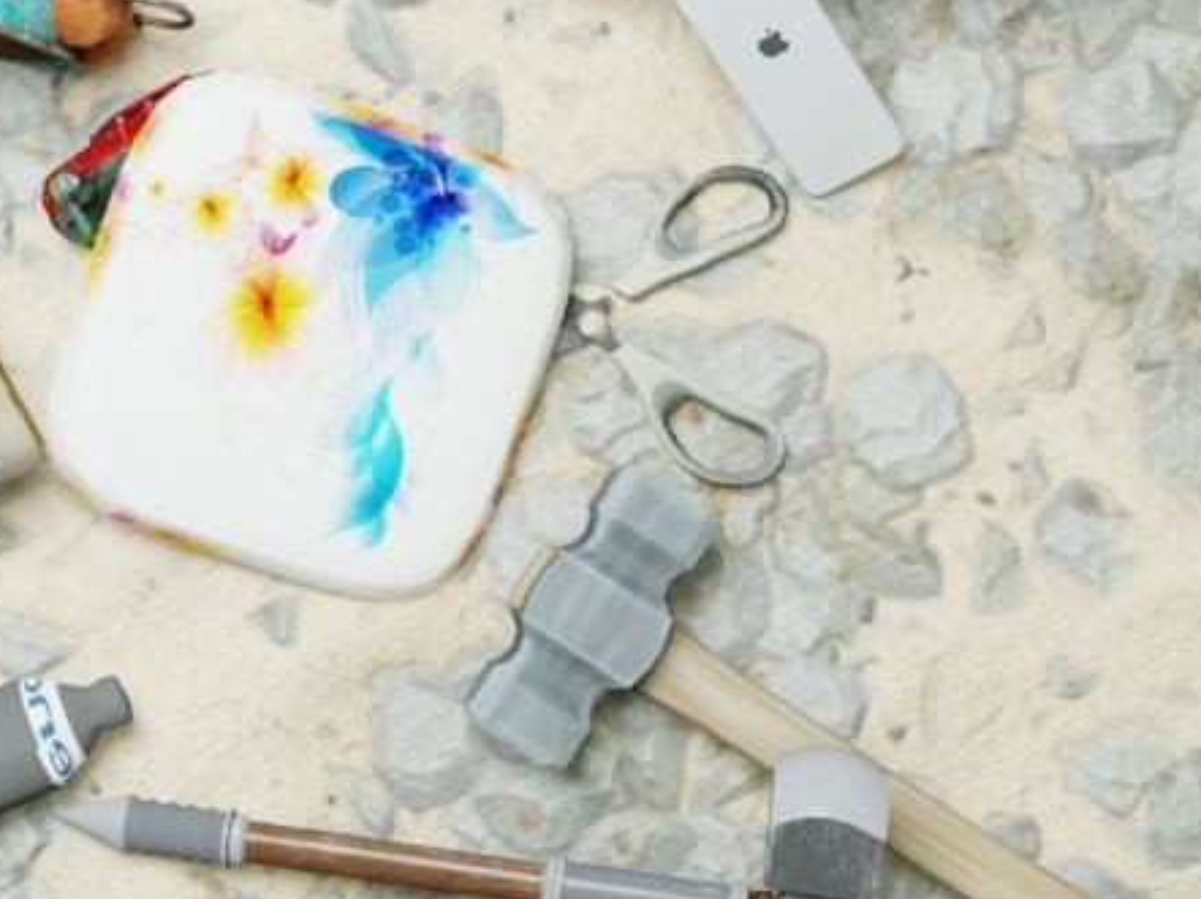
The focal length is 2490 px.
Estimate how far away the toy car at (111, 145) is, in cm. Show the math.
Opposite edges: (180, 76), (78, 246)
True size ≈ 8.0 cm
Size in pixels = √((180 − 78)² + (246 − 76)²) = 198 px
Distance = focal length × true size / size in pixels = 2490 × 8.0 / 198 = 100.6 cm
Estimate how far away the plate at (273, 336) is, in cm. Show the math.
Opposite edges: (62, 339), (559, 339)
True size ≈ 19.5 cm
Size in pixels = 559 − 62 = 497 px
Distance = focal length × true size / size in pixels = 2490 × 19.5 / 497 = 97.7 cm
